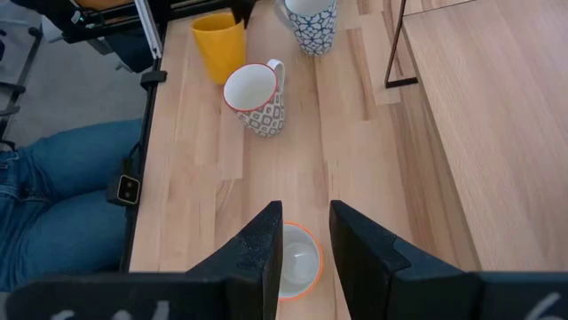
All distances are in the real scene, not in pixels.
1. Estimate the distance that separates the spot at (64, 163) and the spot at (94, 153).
~7.2 centimeters
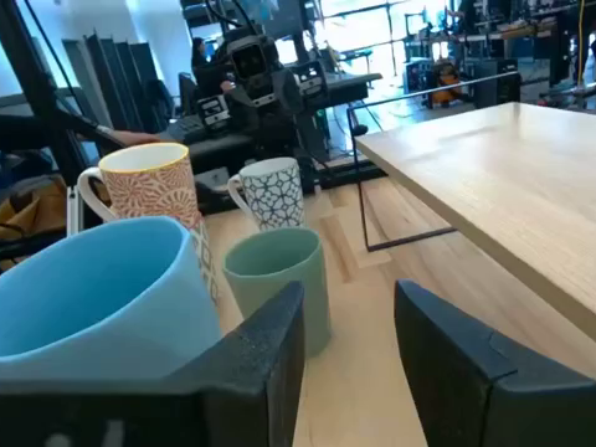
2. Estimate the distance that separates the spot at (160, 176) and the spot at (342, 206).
~35.5 centimeters
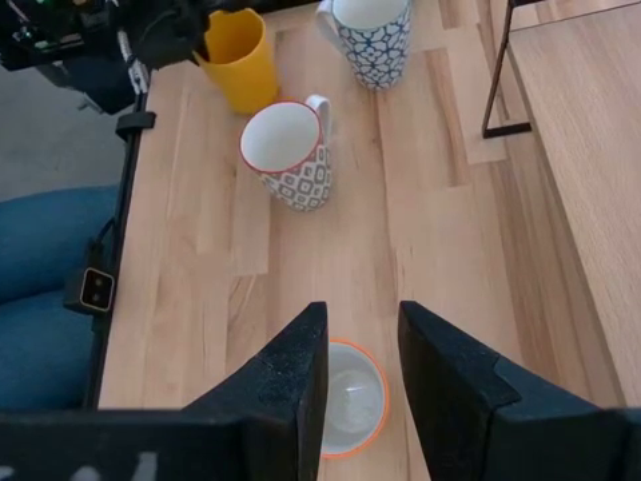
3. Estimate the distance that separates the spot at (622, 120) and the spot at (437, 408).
~32.4 centimeters
